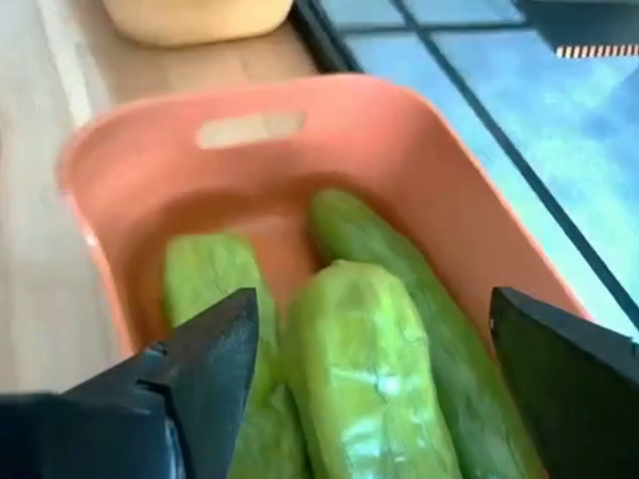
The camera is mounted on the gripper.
Does the photo show an orange basket?
Answer: yes
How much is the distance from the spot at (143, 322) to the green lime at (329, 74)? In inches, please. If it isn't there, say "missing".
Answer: missing
